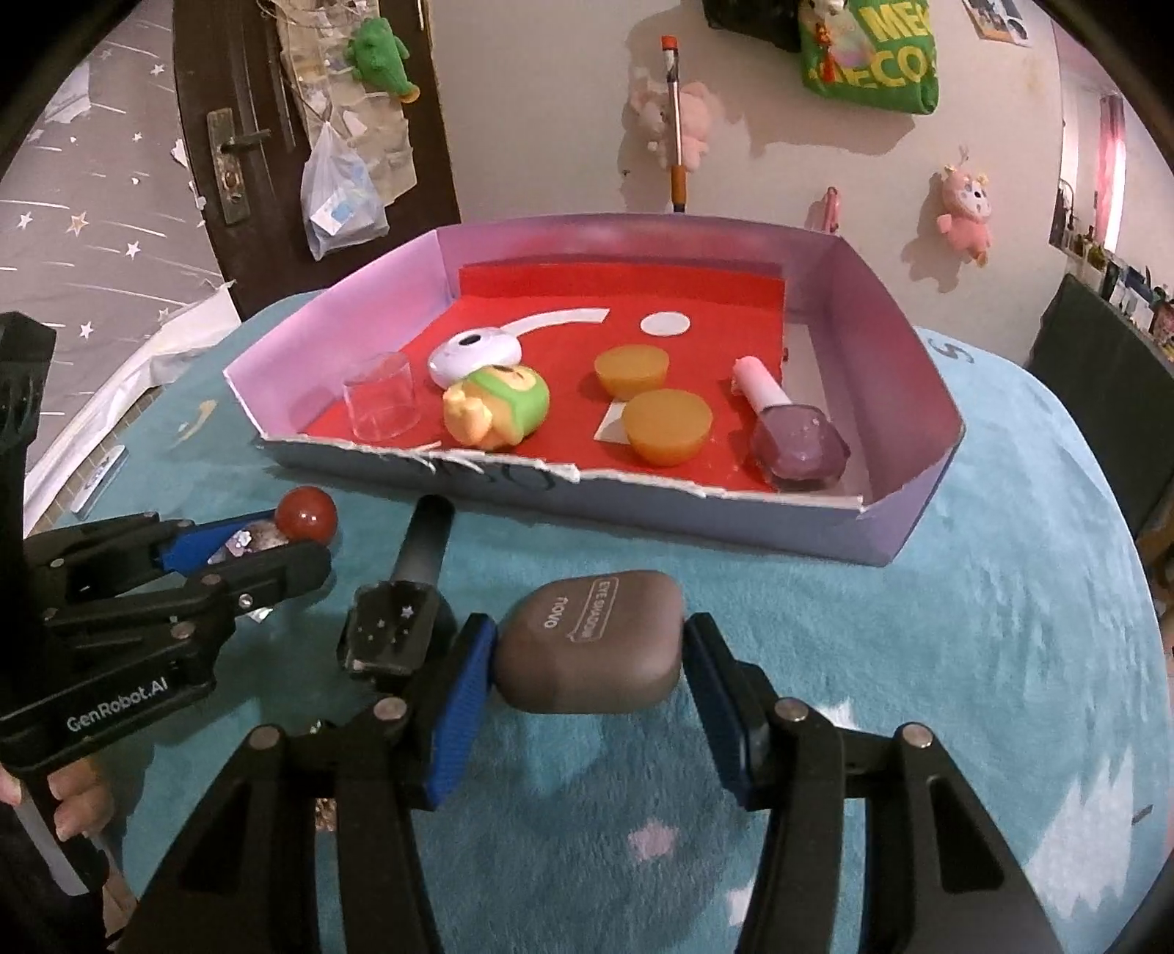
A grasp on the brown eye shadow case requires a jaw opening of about 5cm.
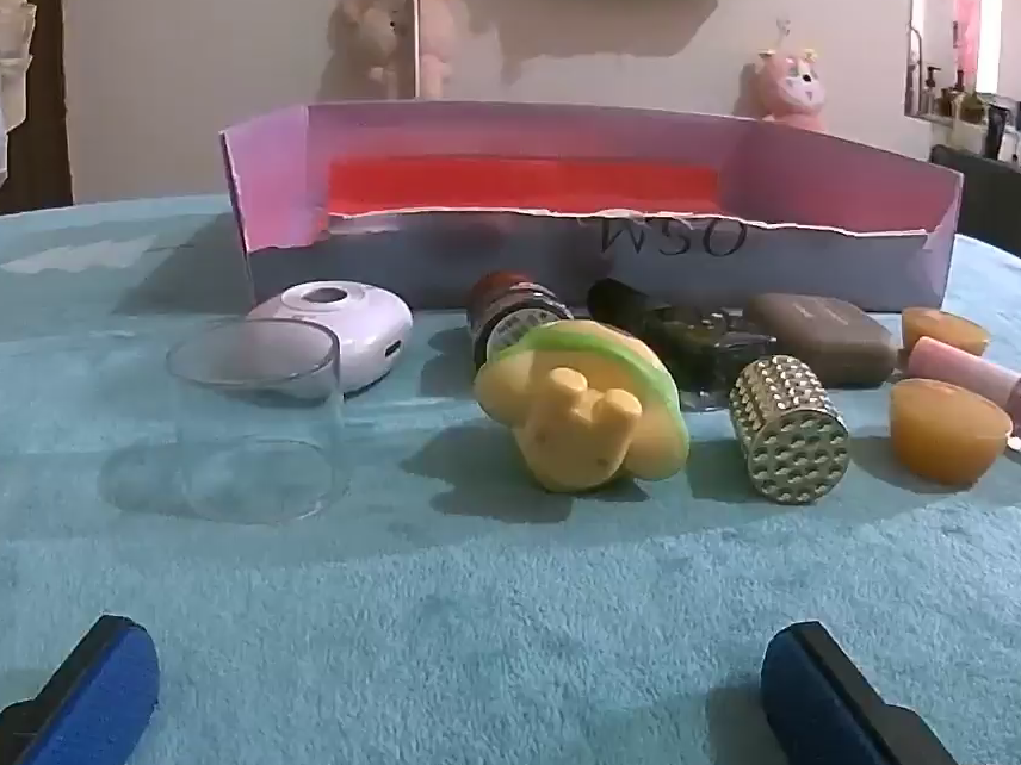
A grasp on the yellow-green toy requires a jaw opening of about 3cm.
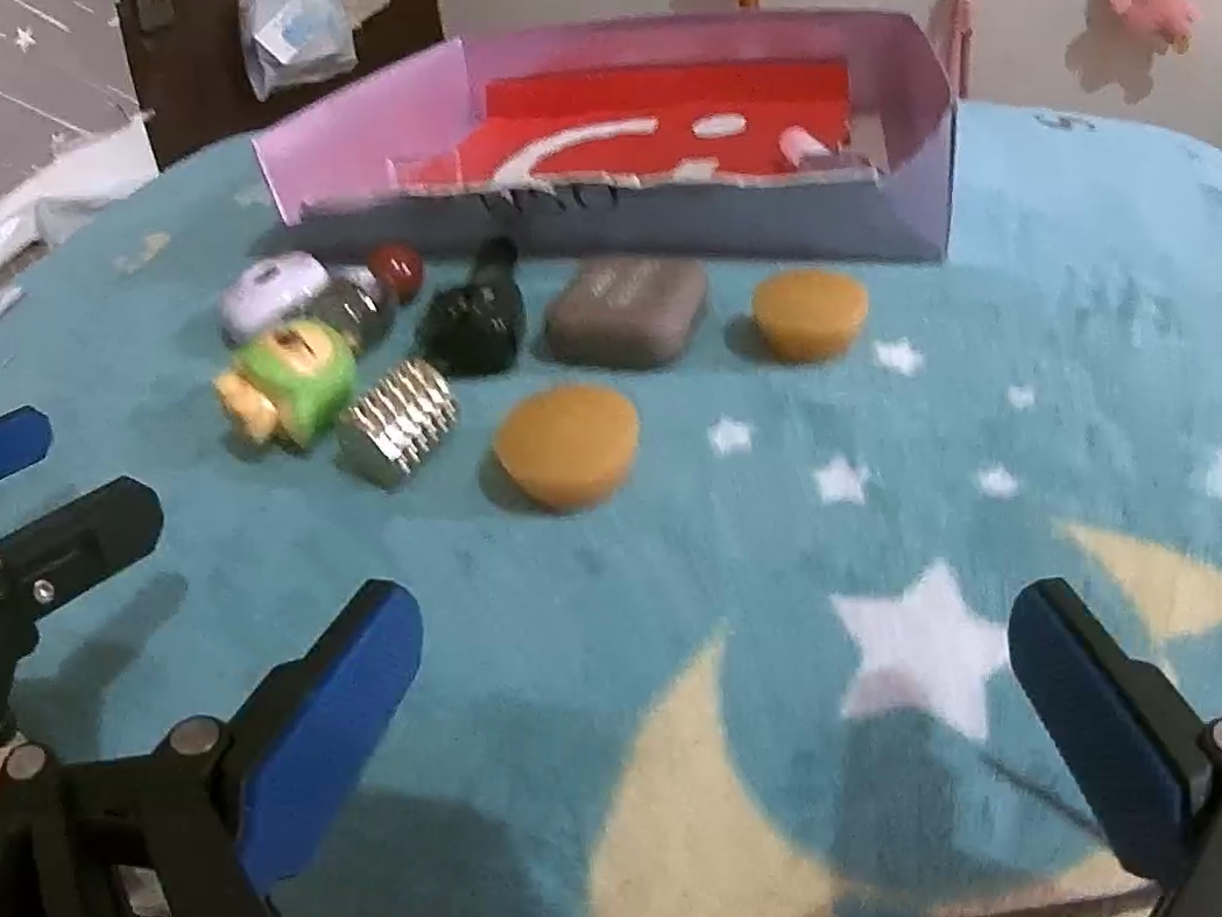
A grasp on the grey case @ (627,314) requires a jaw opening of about 5cm.
